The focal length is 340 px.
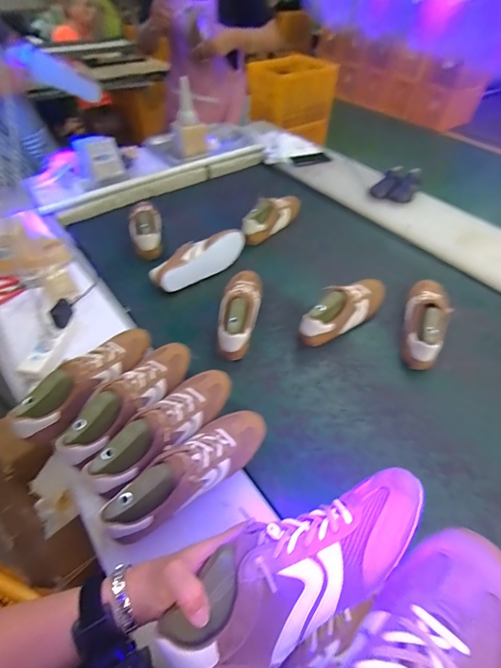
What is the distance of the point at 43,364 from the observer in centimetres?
70.2

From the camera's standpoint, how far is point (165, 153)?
1.376 meters

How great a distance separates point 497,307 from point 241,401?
2.522ft

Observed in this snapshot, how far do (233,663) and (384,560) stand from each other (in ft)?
0.517

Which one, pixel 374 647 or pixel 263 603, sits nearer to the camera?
pixel 374 647

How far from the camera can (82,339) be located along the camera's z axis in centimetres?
82.0

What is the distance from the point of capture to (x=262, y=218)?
1.082m

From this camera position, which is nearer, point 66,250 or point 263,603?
point 263,603

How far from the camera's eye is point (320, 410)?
725 millimetres

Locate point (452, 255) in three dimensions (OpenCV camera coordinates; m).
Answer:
(0.623, -0.243, 1.063)

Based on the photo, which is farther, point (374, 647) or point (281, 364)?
point (281, 364)

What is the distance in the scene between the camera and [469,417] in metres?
0.719

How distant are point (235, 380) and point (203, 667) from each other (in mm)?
498

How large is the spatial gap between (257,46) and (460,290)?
1.283 m

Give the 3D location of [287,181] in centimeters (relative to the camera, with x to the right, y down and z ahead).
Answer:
(14.3, -59.4, 133.6)

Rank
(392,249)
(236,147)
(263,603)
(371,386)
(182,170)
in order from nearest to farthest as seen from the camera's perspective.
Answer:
1. (263,603)
2. (371,386)
3. (392,249)
4. (182,170)
5. (236,147)

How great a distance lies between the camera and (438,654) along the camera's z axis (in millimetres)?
244

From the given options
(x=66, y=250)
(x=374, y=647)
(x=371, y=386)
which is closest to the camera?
(x=374, y=647)

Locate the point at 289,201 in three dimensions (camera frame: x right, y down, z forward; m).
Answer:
(0.133, -0.458, 1.184)

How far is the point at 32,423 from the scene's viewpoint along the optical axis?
1.892 feet

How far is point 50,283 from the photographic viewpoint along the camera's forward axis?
2.676ft

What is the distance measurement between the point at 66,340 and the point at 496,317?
1078mm

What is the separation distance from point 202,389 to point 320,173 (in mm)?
1036
